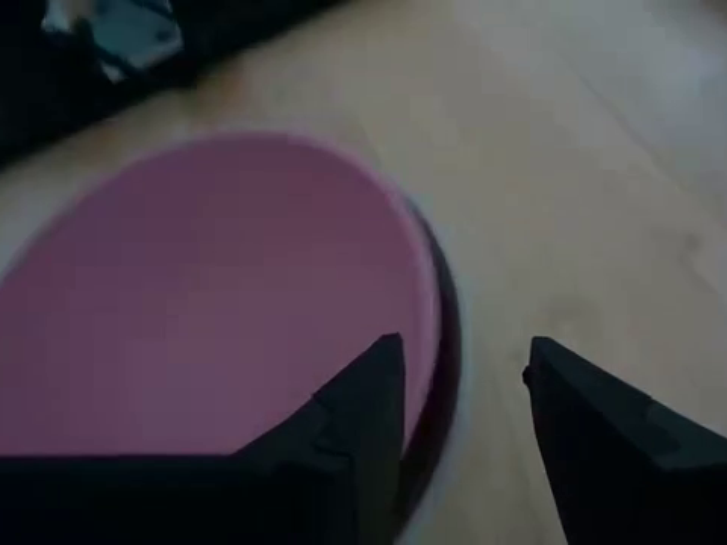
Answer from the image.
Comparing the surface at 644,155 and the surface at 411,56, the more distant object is the surface at 411,56.
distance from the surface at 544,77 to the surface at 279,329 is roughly 7.4 inches
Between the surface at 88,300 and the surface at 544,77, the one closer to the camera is the surface at 88,300.
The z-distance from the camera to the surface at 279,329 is 8.0 inches.
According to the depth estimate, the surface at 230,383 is 7.9 inches from the camera.
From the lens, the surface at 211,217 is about 8.2 inches away.
